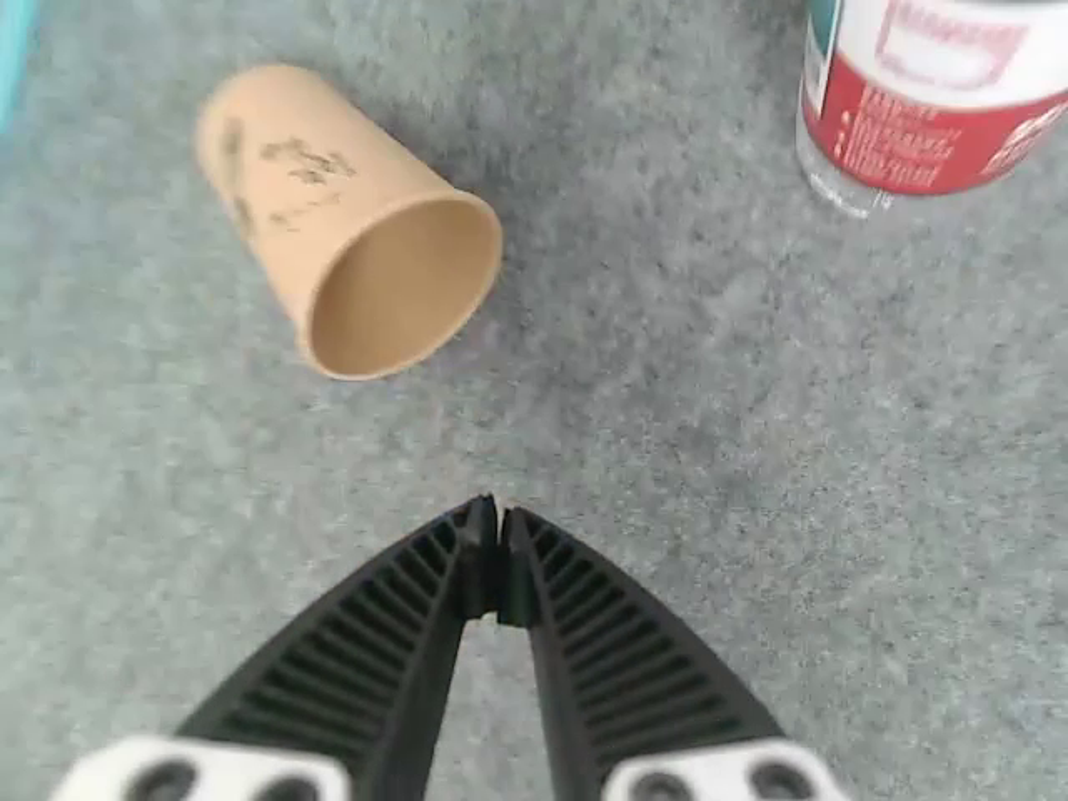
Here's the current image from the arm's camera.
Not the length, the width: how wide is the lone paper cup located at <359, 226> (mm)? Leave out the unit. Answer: 60
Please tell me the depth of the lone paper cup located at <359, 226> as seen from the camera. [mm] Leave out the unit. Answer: 204
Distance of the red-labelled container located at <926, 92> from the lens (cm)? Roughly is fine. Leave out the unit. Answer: 15
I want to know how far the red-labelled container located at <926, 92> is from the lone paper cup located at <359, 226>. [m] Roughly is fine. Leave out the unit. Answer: 0.14
